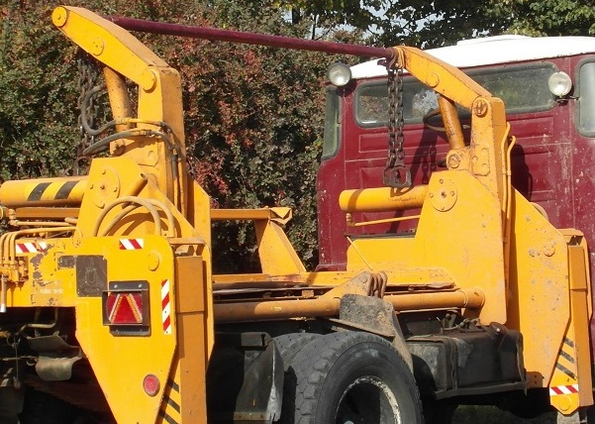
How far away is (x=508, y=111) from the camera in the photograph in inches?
349

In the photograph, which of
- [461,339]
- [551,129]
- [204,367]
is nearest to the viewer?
[204,367]

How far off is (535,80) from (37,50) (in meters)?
4.50

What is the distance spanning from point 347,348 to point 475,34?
11.6 metres

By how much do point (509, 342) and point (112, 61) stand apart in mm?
3024

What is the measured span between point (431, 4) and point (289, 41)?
1096cm

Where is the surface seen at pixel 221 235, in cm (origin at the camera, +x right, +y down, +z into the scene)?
(-74, 22, 1188)

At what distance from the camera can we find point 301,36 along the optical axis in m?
16.1

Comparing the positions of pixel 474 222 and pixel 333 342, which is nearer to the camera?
pixel 333 342

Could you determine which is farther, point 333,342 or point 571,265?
point 571,265

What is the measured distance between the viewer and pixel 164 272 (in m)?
5.67

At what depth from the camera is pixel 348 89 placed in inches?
381

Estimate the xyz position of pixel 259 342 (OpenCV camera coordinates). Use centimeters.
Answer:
(-19, 67, 630)

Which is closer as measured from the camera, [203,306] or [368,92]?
[203,306]

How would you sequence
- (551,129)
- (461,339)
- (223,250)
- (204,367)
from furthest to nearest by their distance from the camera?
(223,250) → (551,129) → (461,339) → (204,367)

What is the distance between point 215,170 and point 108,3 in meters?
2.02

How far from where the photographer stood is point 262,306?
6414 mm

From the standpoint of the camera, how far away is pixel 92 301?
592 centimetres

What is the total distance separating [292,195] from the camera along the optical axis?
40.7 feet

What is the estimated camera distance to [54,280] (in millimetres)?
6102

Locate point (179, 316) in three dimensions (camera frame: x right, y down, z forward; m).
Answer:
(-0.54, 0.48, 5.67)

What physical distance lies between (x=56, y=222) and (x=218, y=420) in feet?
5.92

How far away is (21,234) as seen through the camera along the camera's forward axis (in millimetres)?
6419
